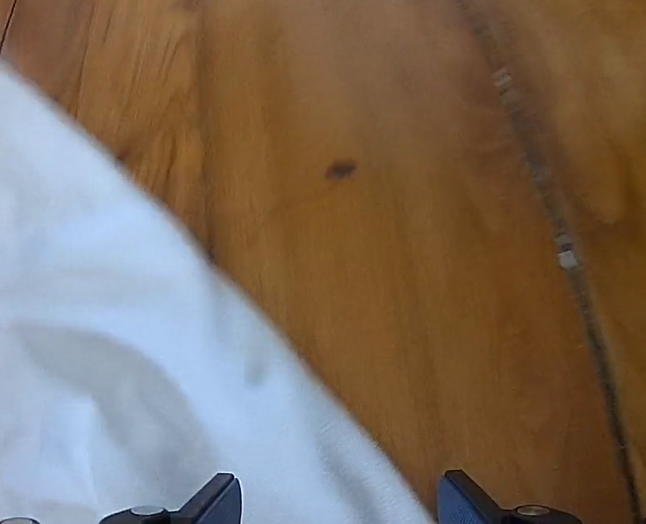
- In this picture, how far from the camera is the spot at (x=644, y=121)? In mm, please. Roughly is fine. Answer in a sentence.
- The camera's distance to the spot at (x=644, y=121) comes out to 225mm.
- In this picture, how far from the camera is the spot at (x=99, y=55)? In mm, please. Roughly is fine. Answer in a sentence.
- The camera's distance to the spot at (x=99, y=55) comes out to 296mm.
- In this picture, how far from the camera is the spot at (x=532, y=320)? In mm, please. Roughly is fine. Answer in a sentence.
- The camera's distance to the spot at (x=532, y=320) comes out to 197mm.
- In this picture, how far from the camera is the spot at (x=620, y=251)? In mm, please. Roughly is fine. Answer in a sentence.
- The camera's distance to the spot at (x=620, y=251) comes out to 203mm.
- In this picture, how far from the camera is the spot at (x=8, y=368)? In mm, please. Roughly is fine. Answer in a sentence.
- The camera's distance to the spot at (x=8, y=368) comes out to 211mm.
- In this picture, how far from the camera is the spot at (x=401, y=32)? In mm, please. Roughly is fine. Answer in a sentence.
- The camera's distance to the spot at (x=401, y=32) comes out to 264mm.
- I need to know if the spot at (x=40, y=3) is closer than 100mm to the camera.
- no
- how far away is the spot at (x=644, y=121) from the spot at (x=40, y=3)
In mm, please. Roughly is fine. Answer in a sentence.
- The straight-line distance between the spot at (x=40, y=3) and the spot at (x=644, y=121) is 358mm.
